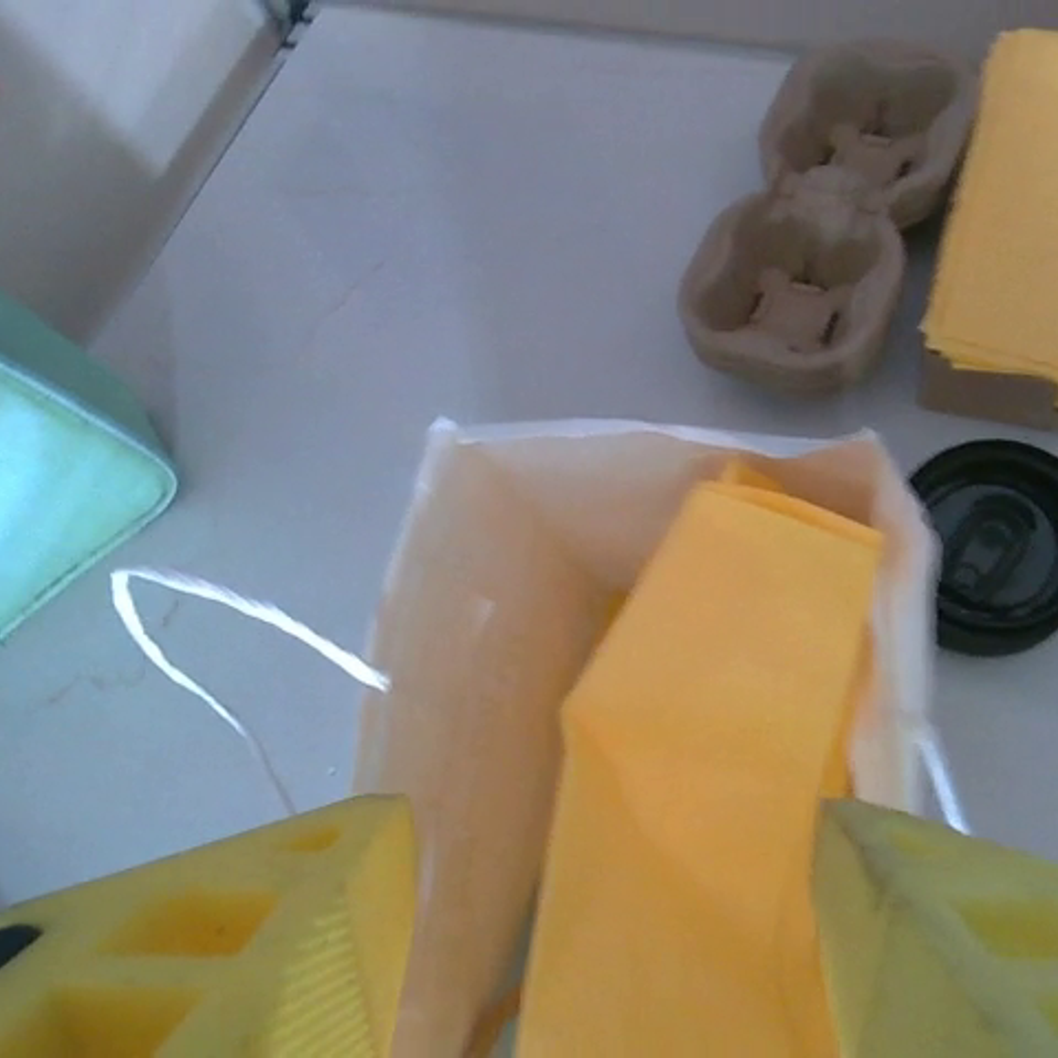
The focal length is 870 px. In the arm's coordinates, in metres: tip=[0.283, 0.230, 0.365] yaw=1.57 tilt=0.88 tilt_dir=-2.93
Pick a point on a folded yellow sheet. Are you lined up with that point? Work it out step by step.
Folded yellow sheet: pixel (708, 726)
Spot straight below the gripper: (750, 866)
Gap right in the image ≈ -0.007 m
Gap up in the image ≈ 0.034 m
Image right, in the arm's axes = (cos(yaw), sin(yaw)) = (cos(1.57), sin(1.57)) = (0.001, 1.000)
Image up, in the arm's axes = (-sin(yaw), cos(yaw)) = (-1.000, 0.001)
Move = gap right · image right + gap up · image up = -0.007 · (0.001, 1.000) + 0.034 · (-1.000, 0.001) = (-0.034, -0.007) m
Goal = tip + move = (0.283, 0.230) + (-0.034, -0.007) = (0.249, 0.223) m
Distance to move = √((-0.034)² + (-0.007)²) = 0.035 m
Lined up (within 0.02 m)? 0.035 ≥ 0.02, so no
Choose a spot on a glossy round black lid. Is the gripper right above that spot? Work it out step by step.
Glossy round black lid: pixel (1006, 547)
Spot straight below the gripper: (750, 866)
Gap right in the image ≈ 0.108 m
Gap up in the image ≈ 0.138 m
Image right, in the arm's axes = (cos(yaw), sin(yaw)) = (cos(1.57), sin(1.57)) = (0.001, 1.000)
Image up, in the arm's axes = (-sin(yaw), cos(yaw)) = (-1.000, 0.001)
Move = gap right · image right + gap up · image up = 0.108 · (0.001, 1.000) + 0.138 · (-1.000, 0.001) = (-0.138, 0.108) m
Goal = tip + move = (0.283, 0.230) + (-0.138, 0.108) = (0.145, 0.338) m
Distance to move = √((-0.138)² + 0.108²) = 0.175 m
Lined up (within 0.02 m)? 0.175 ≥ 0.02, so no
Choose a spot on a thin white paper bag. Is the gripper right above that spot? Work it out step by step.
Thin white paper bag: pixel (483, 642)
Spot straight below the gripper: (750, 866)
Gap right in the image ≈ -0.077 m
Gap up in the image ≈ 0.064 m
Image right, in the arm's axes = (cos(yaw), sin(yaw)) = (cos(1.57), sin(1.57)) = (0.001, 1.000)
Image up, in the arm's axes = (-sin(yaw), cos(yaw)) = (-1.000, 0.001)
Move = gap right · image right + gap up · image up = -0.077 · (0.001, 1.000) + 0.064 · (-1.000, 0.001) = (-0.064, -0.077) m
Goal = tip + move = (0.283, 0.230) + (-0.064, -0.077) = (0.219, 0.153) m
Distance to move = √((-0.064)² + (-0.077)²) = 0.100 m
Lined up (within 0.02 m)? 0.100 ≥ 0.02, so no
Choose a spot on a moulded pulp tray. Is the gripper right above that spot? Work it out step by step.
Moulded pulp tray: pixel (832, 208)
Spot straight below the gripper: (750, 866)
Gap right in the image ≈ 0.049 m
Gap up in the image ≈ 0.324 m
Image right, in the arm's axes = (cos(yaw), sin(yaw)) = (cos(1.57), sin(1.57)) = (0.001, 1.000)
Image up, in the arm's axes = (-sin(yaw), cos(yaw)) = (-1.000, 0.001)
Move = gap right · image right + gap up · image up = 0.049 · (0.001, 1.000) + 0.324 · (-1.000, 0.001) = (-0.324, 0.049) m
Goal = tip + move = (0.283, 0.230) + (-0.324, 0.049) = (-0.041, 0.279) m
Distance to move = √((-0.324)² + 0.049²) = 0.328 m
Lined up (within 0.02 m)? 0.328 ≥ 0.02, so no
